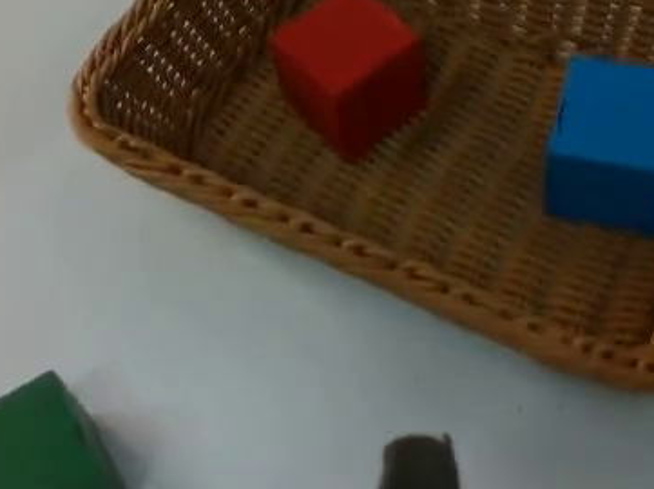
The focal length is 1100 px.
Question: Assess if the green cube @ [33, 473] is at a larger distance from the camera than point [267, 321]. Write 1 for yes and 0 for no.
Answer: 0

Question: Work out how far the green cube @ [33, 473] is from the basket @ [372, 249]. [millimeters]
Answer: 149 millimeters

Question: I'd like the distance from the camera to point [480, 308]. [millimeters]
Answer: 403 millimeters

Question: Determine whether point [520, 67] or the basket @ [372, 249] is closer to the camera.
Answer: the basket @ [372, 249]

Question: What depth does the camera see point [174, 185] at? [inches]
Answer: 17.6 inches

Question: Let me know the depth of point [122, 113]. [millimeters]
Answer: 492 millimeters

